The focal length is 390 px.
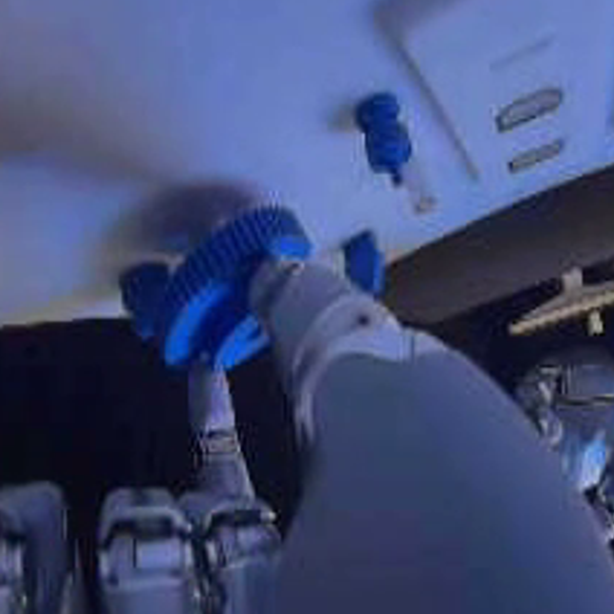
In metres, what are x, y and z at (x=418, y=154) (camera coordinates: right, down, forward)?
(0.041, -0.048, 0.147)

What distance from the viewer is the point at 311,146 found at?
0.125 m

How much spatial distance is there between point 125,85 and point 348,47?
50 millimetres

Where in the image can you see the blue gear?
(233,279)

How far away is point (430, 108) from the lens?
121 millimetres

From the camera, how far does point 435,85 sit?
10.1 cm

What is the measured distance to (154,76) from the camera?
80mm

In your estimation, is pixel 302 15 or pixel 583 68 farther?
pixel 583 68

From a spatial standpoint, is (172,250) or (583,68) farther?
(172,250)

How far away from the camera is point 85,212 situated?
0.362 ft

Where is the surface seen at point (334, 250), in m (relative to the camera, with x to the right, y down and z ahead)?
(0.015, -0.025, 0.217)

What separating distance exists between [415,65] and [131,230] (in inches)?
3.81

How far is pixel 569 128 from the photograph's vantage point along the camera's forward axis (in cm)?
13.2

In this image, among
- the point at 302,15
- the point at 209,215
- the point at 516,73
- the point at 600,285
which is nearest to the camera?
the point at 302,15

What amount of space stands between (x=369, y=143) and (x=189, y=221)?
67 millimetres

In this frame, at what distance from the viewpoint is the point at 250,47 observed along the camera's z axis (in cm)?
8.3

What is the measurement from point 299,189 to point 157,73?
7.5 centimetres

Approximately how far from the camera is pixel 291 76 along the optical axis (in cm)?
9.5
